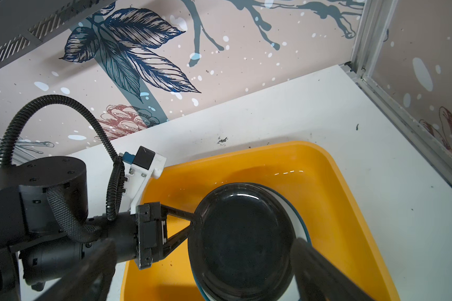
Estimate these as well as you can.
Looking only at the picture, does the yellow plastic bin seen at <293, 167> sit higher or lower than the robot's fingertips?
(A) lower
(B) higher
B
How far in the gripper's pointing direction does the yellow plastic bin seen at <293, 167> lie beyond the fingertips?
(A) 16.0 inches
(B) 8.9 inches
B
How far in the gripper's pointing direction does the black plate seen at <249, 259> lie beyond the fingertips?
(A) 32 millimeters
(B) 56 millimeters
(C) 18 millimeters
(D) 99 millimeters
D
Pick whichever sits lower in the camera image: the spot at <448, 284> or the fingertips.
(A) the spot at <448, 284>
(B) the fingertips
A
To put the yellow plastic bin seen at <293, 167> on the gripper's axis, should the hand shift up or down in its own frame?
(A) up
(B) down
B
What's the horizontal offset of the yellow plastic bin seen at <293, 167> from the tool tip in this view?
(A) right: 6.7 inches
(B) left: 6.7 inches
A
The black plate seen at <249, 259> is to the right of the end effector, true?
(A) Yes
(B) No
A
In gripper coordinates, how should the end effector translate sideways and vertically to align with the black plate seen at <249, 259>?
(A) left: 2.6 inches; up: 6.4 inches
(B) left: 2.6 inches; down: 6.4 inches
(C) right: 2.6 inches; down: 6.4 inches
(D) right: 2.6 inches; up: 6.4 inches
C
